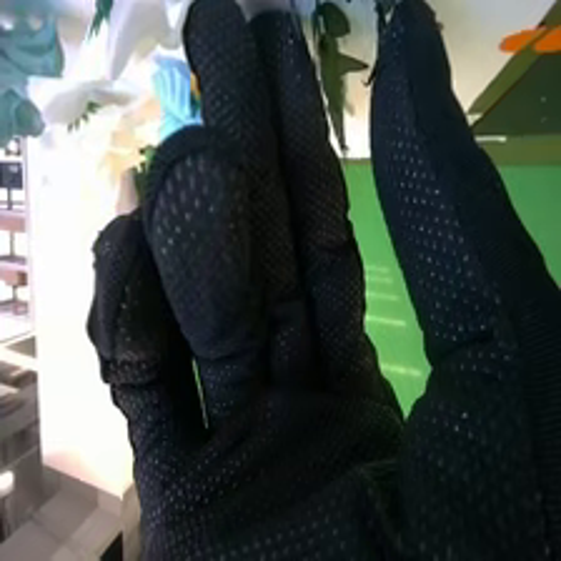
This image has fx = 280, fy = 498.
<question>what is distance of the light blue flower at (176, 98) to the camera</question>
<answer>approx. 137 mm</answer>
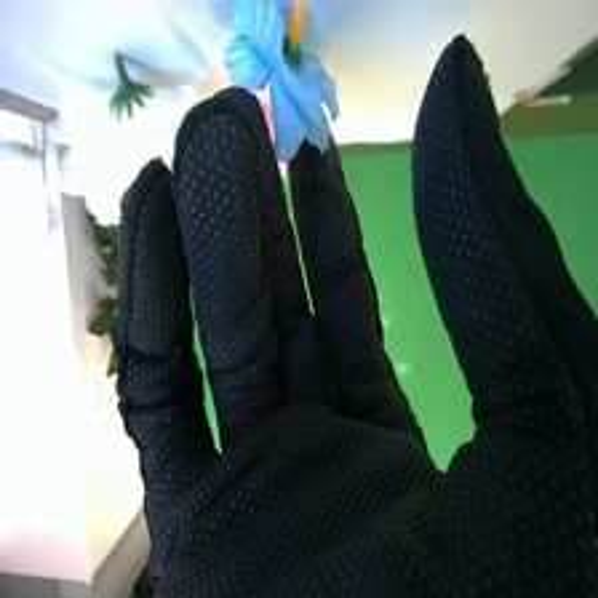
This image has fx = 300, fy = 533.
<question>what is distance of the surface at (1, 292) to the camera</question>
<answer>approx. 2198 mm</answer>
